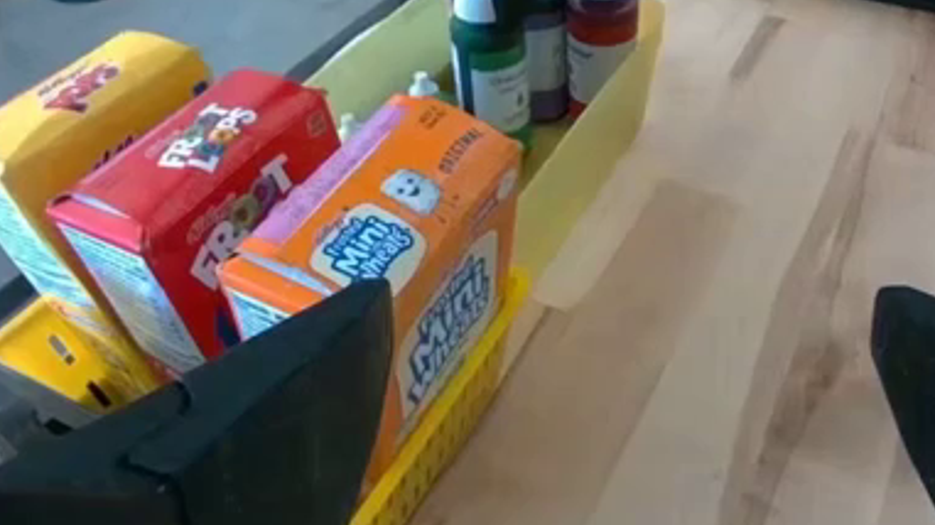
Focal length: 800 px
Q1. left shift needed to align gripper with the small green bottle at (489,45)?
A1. yes

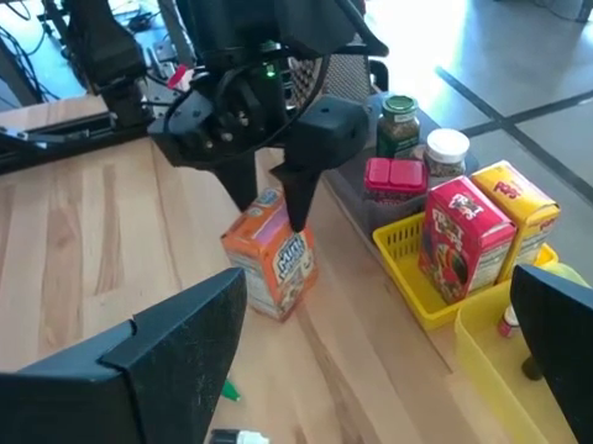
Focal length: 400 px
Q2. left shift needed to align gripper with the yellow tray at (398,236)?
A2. no

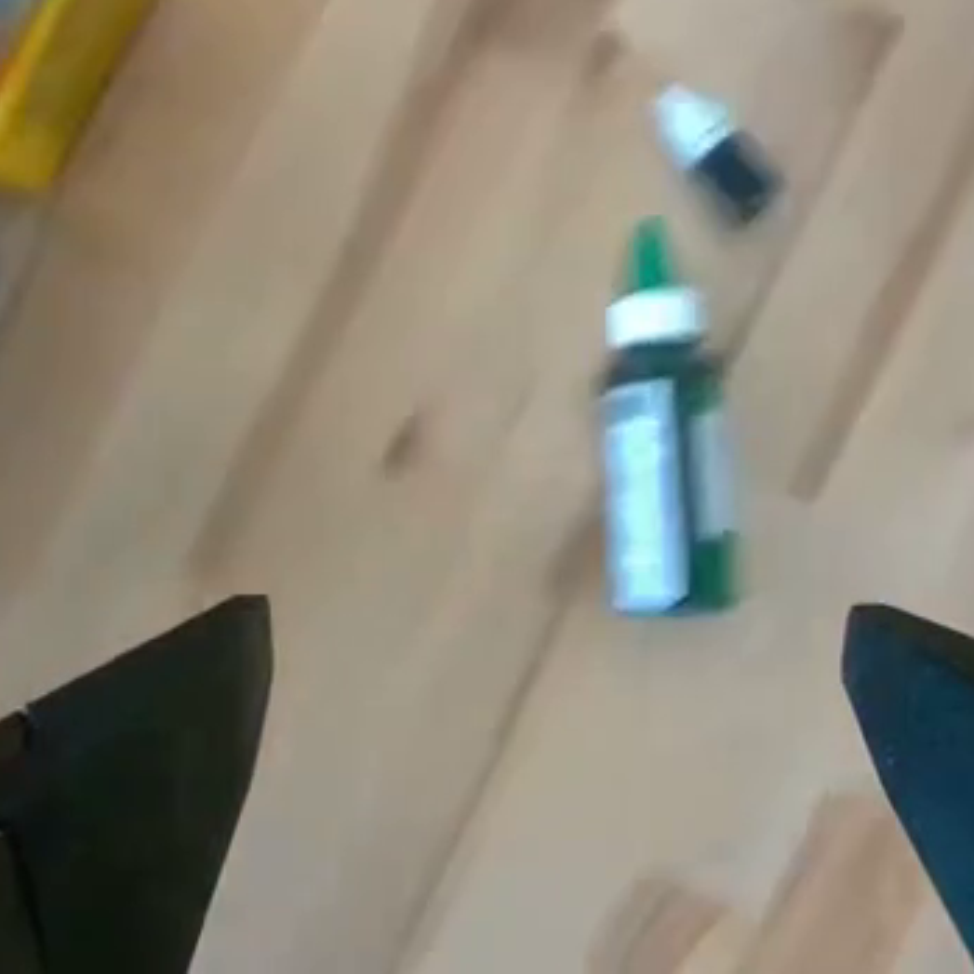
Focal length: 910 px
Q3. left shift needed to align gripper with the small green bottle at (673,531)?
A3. no

